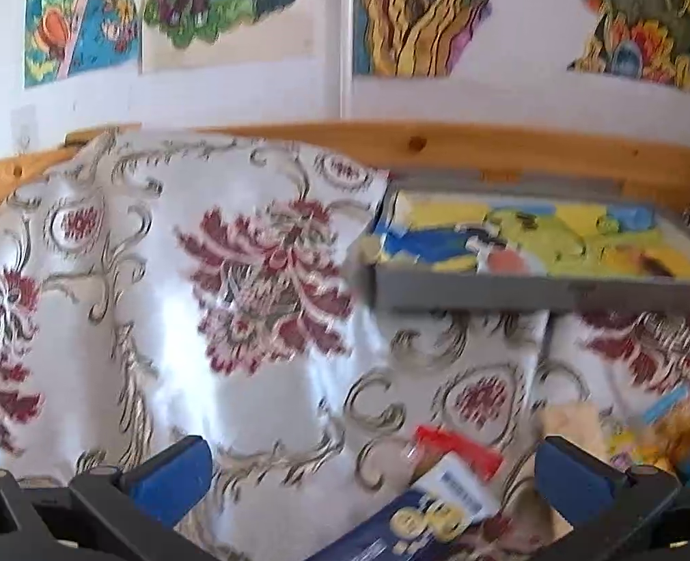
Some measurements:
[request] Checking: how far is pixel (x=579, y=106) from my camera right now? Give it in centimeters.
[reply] Estimated at 61.9 centimeters.
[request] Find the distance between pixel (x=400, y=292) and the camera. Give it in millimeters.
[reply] It's about 404 millimeters away.
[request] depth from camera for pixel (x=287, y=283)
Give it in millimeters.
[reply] Maybe 397 millimeters.
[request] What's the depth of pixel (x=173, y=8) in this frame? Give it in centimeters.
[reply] It's roughly 63.7 centimeters from the lens.
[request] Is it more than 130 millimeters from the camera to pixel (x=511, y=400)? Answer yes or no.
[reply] yes
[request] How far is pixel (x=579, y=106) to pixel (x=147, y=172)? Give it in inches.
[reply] It's about 21.9 inches.
